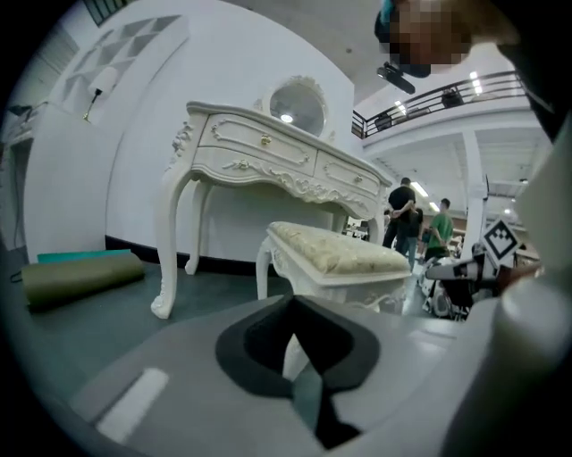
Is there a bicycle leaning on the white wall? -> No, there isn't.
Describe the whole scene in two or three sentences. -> A low, wide-angle view shows an ornate white table with drawers, a mirror and a matching padded stool against a white wall. Rolled-up material lies on the floor to the left, and a few people stand in the background beneath an upper level with a railing. Dark gripper jaws are visible in the foreground.
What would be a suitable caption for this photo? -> A gripper's view of carved white furniture in a large, busy indoor space.
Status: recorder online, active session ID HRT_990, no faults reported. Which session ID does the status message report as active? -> The active session ID is HRT_990.
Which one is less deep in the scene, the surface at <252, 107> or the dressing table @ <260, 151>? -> the dressing table @ <260, 151>
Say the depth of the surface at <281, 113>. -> 782 mm
